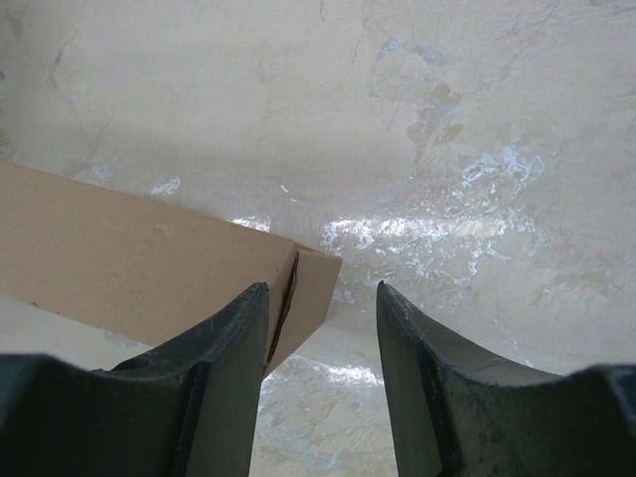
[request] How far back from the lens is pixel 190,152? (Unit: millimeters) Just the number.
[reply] 376
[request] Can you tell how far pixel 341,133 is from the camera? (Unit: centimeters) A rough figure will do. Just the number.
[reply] 35
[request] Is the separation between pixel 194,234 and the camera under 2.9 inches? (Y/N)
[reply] N.
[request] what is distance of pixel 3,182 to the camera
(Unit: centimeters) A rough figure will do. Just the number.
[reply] 20
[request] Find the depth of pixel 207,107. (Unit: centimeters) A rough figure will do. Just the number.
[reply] 38
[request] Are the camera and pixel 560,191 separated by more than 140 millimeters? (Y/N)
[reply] Y.
